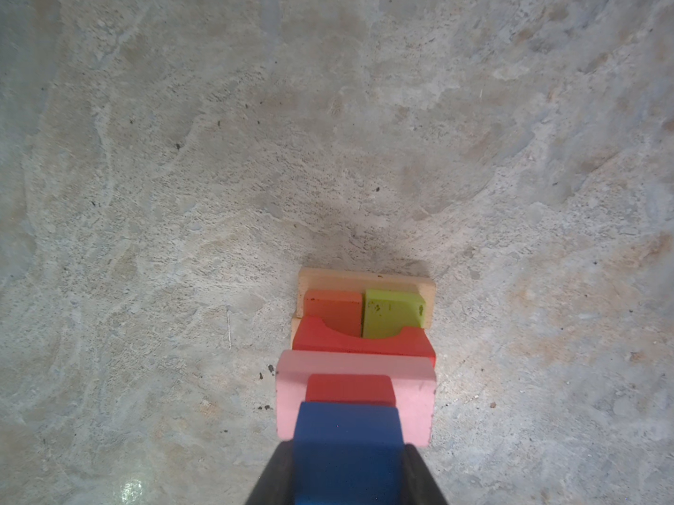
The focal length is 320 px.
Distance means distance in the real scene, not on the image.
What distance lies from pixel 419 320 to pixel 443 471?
0.406ft

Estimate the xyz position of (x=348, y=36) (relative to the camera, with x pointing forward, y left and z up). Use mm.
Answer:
(165, -6, 100)

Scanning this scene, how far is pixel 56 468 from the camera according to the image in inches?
8.55

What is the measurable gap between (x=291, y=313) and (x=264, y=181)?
7.2 centimetres

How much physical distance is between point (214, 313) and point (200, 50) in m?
0.132

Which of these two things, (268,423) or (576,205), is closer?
(576,205)

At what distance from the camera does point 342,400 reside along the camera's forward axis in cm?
9.7

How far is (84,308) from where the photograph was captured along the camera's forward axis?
194 mm

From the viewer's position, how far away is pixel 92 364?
0.201 meters

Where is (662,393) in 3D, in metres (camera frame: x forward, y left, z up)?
(0.186, -0.201, -0.081)

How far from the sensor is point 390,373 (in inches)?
4.44

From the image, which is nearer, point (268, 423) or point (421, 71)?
point (421, 71)

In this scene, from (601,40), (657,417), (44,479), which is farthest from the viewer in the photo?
(44,479)

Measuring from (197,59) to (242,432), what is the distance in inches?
8.18

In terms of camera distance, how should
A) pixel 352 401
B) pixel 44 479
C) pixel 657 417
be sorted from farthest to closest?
pixel 44 479, pixel 657 417, pixel 352 401

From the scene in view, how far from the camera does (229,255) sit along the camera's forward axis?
183 millimetres

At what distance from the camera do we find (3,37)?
175 millimetres

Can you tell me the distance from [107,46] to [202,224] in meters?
0.095

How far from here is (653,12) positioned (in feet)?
0.510

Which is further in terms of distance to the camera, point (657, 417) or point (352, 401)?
point (657, 417)

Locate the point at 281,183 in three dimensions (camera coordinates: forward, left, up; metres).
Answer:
(0.175, 0.030, 0.034)

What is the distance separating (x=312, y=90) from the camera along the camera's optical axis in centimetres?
17.0

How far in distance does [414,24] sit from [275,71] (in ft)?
0.239
